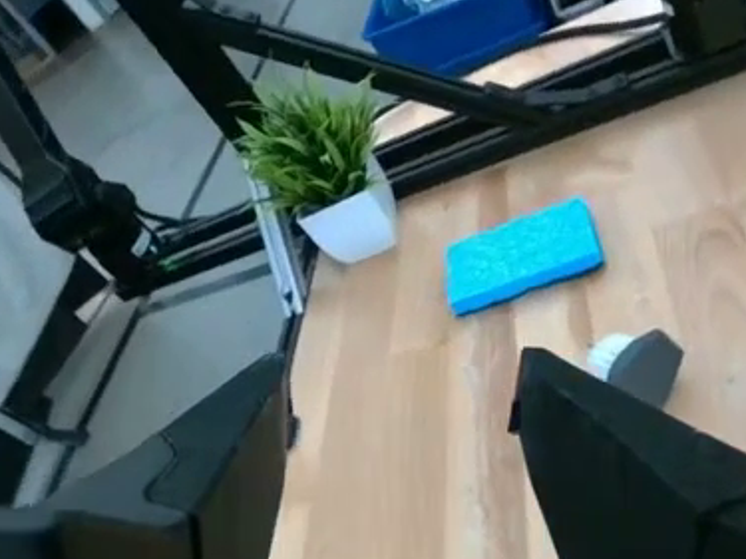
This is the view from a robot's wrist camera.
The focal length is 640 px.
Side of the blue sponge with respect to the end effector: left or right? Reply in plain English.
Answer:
From what I can see, right.
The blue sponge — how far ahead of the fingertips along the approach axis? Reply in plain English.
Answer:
Around 0.311 meters to go.
